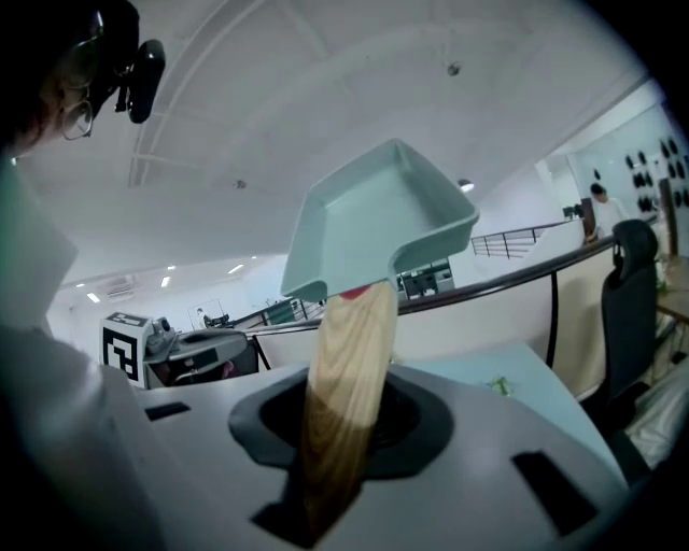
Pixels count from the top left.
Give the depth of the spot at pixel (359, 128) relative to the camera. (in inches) 88in
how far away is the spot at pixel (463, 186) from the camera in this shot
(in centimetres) 286cm
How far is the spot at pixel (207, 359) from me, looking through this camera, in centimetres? 17cm
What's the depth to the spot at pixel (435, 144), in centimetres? 287cm
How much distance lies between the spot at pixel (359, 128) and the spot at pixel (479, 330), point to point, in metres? 3.29m
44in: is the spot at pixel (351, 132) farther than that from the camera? yes
